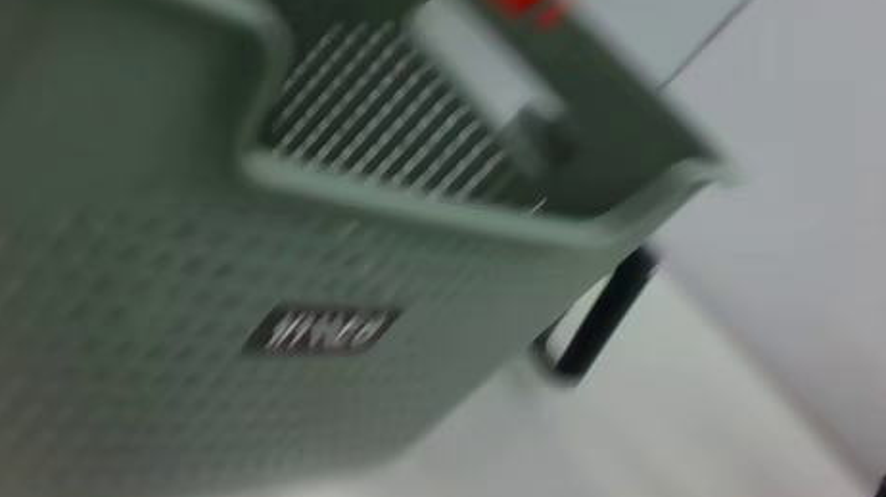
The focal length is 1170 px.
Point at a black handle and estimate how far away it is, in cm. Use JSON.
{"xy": [562, 365], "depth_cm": 61.6}
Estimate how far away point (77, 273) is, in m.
0.256
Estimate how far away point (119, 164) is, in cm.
23.5
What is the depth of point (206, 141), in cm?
23.9
